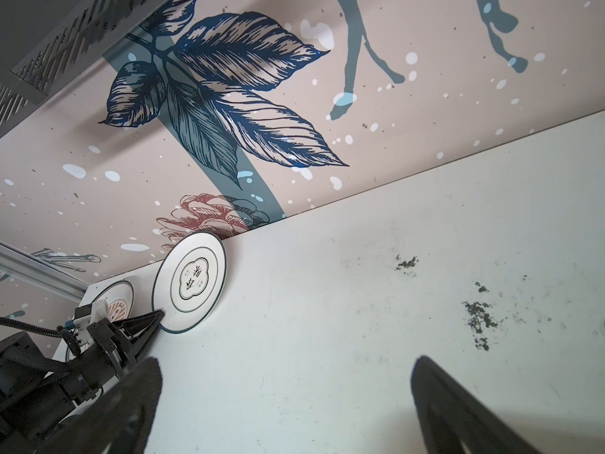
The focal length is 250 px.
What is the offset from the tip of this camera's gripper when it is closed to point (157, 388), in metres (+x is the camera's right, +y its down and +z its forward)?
(-0.046, 0.006, -0.005)

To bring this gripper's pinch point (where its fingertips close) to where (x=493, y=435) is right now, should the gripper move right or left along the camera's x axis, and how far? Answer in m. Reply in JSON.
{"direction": "right", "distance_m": 0.053}

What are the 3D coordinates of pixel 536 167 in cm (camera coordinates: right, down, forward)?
(29.8, -7.2, 34.4)

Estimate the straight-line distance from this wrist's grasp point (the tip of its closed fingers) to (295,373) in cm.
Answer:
25.9

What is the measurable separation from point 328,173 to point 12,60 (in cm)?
36.5

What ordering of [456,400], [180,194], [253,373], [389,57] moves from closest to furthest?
[456,400] → [389,57] → [253,373] → [180,194]

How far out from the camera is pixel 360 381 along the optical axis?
0.292m

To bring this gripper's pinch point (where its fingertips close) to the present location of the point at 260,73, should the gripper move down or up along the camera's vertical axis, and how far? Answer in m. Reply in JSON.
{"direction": "up", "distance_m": 0.234}

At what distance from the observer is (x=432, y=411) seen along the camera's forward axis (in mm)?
85

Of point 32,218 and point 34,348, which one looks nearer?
point 34,348

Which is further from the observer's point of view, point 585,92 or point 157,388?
point 585,92

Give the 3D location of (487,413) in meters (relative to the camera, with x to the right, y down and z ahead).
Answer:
(0.049, 0.047, 0.072)

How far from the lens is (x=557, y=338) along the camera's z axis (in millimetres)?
250

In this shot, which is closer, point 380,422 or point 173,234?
point 380,422

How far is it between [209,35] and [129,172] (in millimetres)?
264

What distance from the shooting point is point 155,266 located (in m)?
0.574

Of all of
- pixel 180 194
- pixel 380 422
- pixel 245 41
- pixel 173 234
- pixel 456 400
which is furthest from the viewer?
pixel 173 234

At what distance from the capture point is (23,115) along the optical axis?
19.3 cm

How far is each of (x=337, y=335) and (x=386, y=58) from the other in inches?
12.88

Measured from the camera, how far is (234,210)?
0.492 meters

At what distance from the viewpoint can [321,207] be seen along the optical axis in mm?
459

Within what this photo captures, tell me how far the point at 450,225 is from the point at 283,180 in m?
0.259

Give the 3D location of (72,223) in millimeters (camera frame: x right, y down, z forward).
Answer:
(-488, -7, 507)

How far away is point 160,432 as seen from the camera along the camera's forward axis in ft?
1.146

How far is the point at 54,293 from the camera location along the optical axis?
0.629 metres

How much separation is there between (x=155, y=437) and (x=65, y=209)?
0.429 metres

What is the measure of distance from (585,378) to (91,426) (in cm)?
34.2
